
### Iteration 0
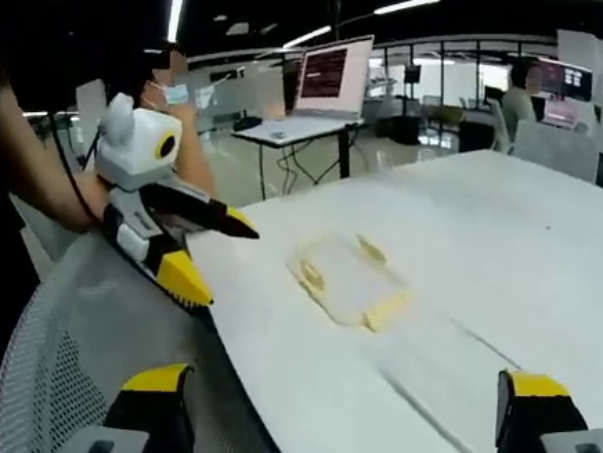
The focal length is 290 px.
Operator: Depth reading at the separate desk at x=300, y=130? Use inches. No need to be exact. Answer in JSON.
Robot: {"answer_in": 28}

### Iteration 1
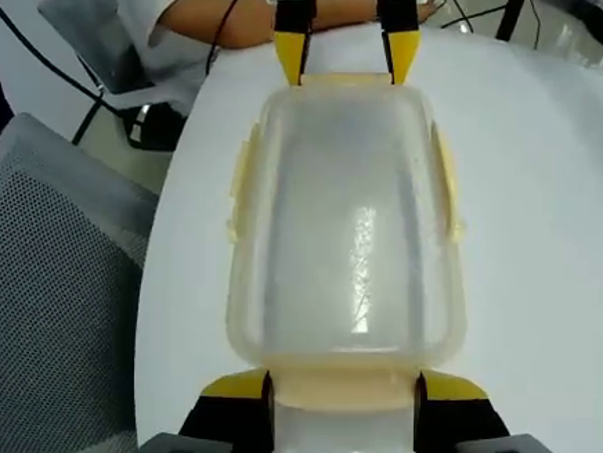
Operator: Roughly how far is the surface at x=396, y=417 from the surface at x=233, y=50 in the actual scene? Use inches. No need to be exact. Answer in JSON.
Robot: {"answer_in": 19}
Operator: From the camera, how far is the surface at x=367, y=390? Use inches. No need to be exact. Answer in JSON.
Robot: {"answer_in": 4}
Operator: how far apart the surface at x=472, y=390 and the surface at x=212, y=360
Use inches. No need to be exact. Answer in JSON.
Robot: {"answer_in": 7}
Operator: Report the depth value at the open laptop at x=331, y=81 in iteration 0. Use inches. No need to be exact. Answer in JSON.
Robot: {"answer_in": 32}
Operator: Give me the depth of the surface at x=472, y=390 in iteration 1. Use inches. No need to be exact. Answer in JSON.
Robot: {"answer_in": 3}
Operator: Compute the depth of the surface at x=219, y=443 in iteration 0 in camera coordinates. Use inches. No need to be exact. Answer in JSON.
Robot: {"answer_in": 8}
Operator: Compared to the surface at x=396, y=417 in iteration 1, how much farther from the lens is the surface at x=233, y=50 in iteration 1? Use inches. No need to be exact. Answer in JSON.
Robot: {"answer_in": 8}
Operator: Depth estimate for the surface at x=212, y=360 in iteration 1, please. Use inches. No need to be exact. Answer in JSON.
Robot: {"answer_in": 8}
